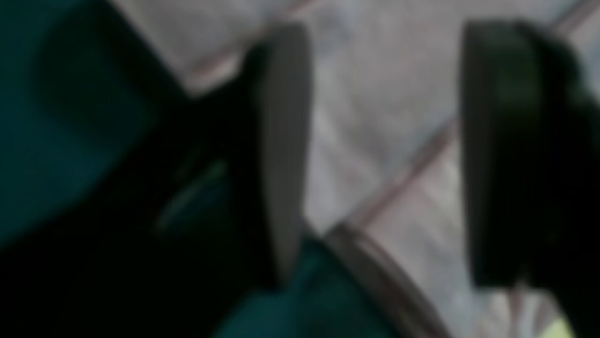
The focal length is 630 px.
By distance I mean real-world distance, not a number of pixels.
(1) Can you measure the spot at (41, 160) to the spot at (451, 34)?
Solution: 12.4 cm
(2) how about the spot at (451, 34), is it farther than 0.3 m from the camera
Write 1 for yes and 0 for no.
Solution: 0
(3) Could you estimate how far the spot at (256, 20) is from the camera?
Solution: 18.0 cm
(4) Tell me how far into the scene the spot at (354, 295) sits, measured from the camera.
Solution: 22.1 cm
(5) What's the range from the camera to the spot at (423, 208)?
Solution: 19.8 cm
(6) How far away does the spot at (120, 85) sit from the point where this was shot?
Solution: 18.1 cm
